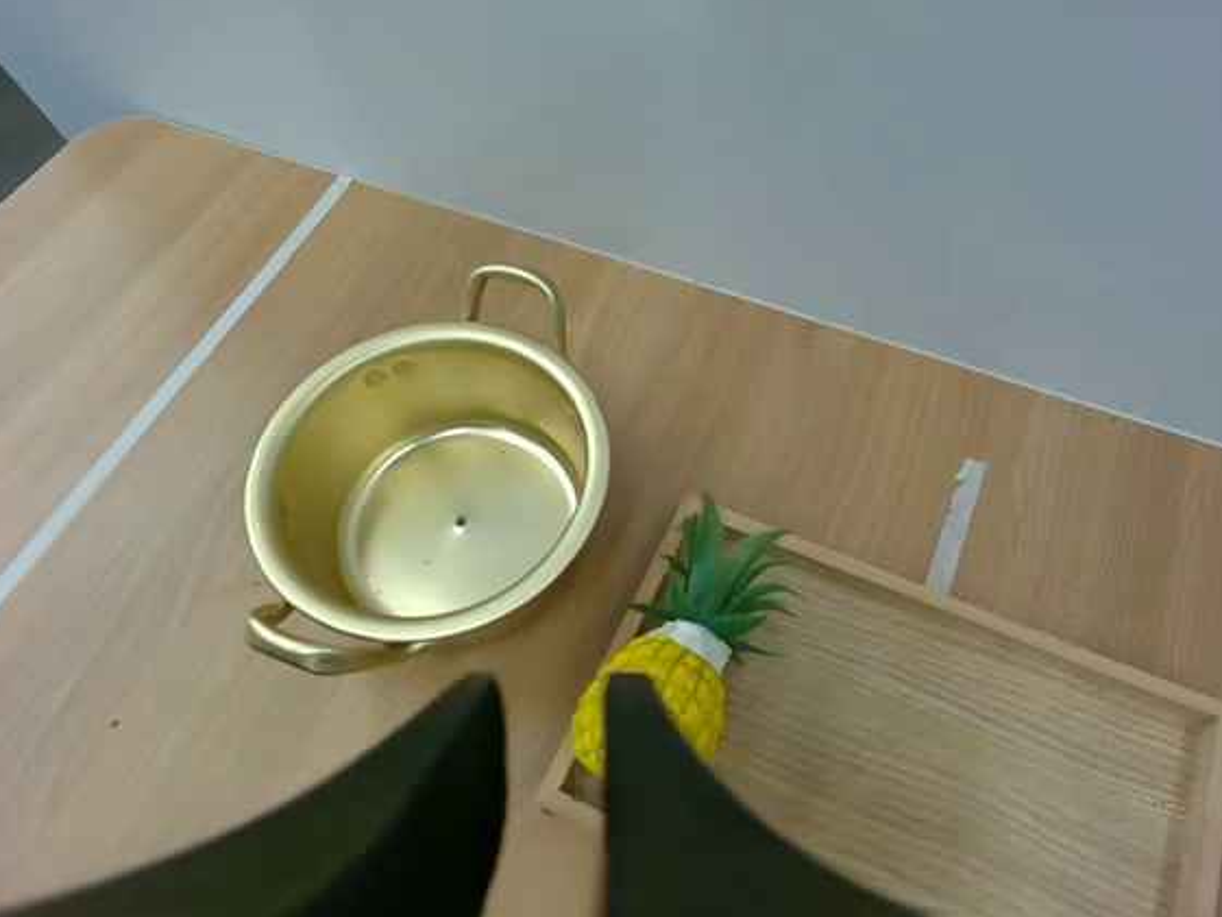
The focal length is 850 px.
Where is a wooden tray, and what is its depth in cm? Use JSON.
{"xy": [1029, 787], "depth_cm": 36.3}
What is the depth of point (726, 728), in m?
0.38
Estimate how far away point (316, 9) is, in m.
0.46
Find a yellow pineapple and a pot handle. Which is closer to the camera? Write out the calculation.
Yellow pineapple: at (719, 600), depth ≈ 36.8 cm
Pot handle: at (312, 656), depth ≈ 31.9 cm
Compare the depths: 31.9 < 36.8
Answer: pot handle
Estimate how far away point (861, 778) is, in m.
0.37
